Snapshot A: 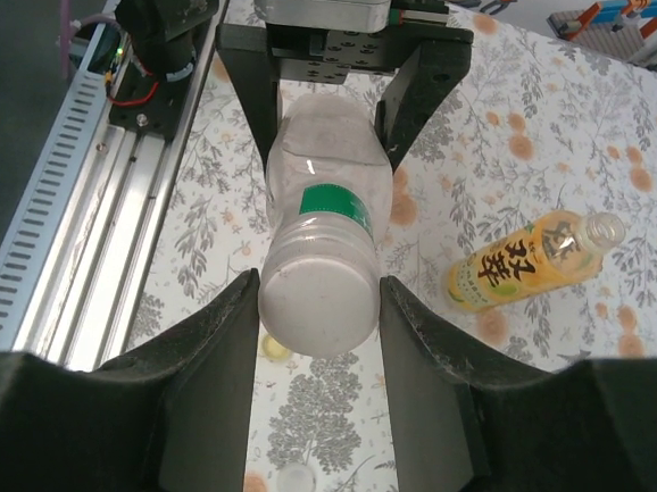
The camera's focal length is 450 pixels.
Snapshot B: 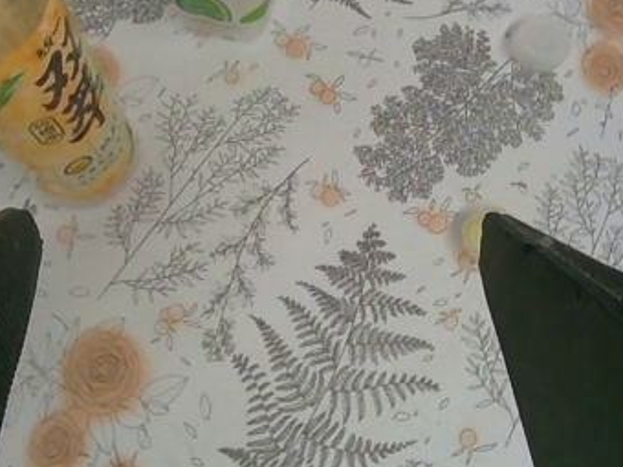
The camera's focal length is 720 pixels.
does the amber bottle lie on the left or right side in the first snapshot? right
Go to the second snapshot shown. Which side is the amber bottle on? left
